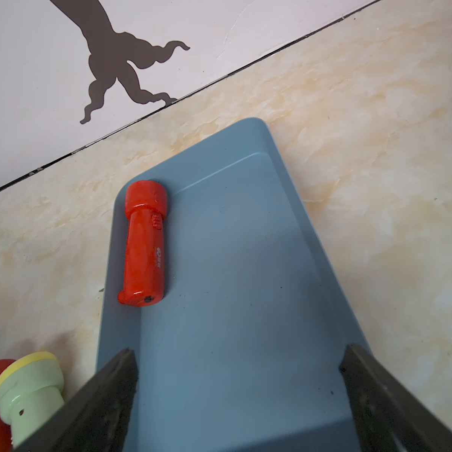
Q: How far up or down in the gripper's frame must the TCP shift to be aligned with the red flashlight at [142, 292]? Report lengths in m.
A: down 0.069 metres
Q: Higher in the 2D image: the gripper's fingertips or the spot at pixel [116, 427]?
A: the gripper's fingertips
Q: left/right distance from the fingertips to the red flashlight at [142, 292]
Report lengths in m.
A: left 0.090 metres
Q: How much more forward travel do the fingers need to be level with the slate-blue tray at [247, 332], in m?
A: 0.080 metres
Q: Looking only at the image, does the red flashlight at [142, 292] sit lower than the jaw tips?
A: no
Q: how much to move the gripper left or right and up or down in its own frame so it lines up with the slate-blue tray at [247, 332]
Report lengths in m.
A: right 0.004 metres, down 0.076 metres
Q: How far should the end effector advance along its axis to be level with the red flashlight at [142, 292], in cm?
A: 11.3 centimetres
